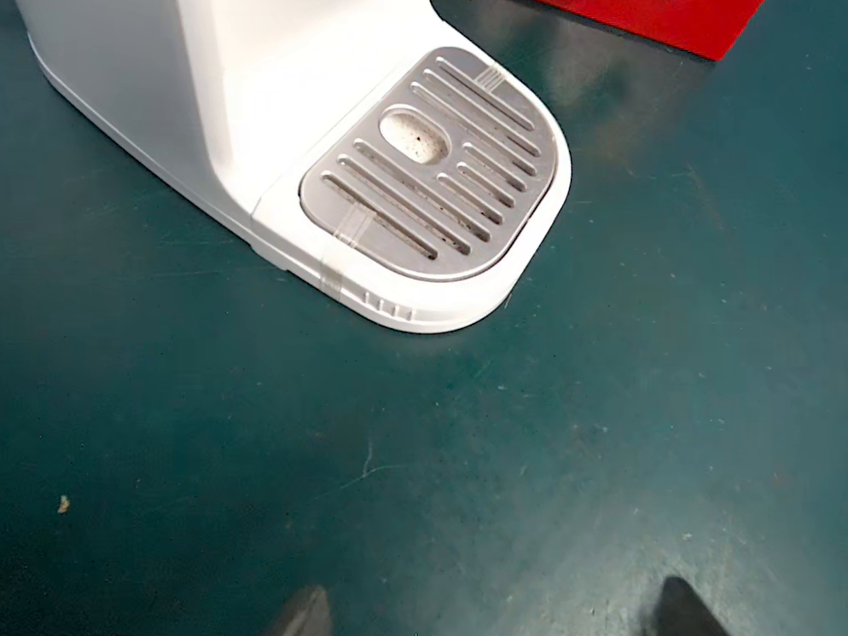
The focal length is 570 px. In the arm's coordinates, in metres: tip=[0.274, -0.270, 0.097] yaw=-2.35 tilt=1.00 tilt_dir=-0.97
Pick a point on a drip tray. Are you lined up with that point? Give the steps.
Drip tray: at (429, 185)
Going straight down, the gripper lands at: (413, 566)
Offset right in the image ≈ -0.005 m, ignoring height (the point only appears right of the landing spot because of the viewpoint)
Offset up in the image ≈ 0.108 m
Image right, in the arm's axes = (cos(yaw), sin(yaw)) = (cos(-2.35), sin(-2.35)) = (-0.703, -0.711)
Image up, in the arm's axes = (-sin(yaw), cos(yaw)) = (0.711, -0.703)
Move = offset right × image right + offset up × image up = -0.005 × (-0.703, -0.711) + 0.108 × (0.711, -0.703) = (0.080, -0.072) m
New position = tip + move = (0.274, -0.270) + (0.080, -0.072) = (0.354, -0.342) m
Distance to move = √(0.080² + (-0.072)²) = 0.108 m
Lined up (within 0.02 m)? 0.108 ≥ 0.02, so no
